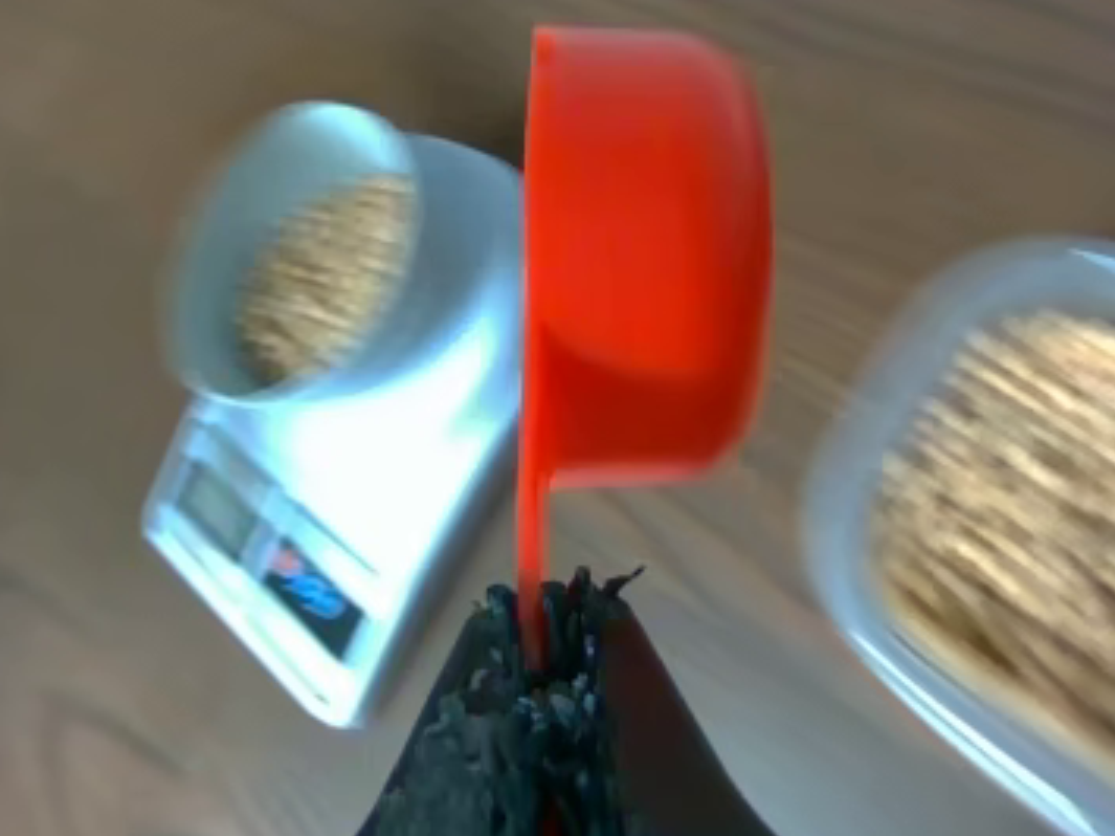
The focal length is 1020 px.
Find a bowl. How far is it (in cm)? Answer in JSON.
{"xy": [318, 146], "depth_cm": 40.8}
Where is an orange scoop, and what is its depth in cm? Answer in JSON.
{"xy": [645, 146], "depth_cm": 11.6}
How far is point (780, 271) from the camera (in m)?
0.361
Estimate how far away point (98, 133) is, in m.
0.646
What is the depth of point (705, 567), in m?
0.341
